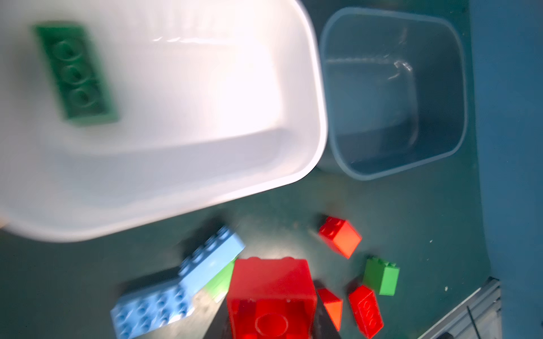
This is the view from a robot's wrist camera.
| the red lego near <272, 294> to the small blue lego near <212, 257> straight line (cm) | 13.8 |
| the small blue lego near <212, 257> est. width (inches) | 1.3 |
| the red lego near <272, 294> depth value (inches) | 2.7 |
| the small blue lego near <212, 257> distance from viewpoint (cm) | 19.1 |
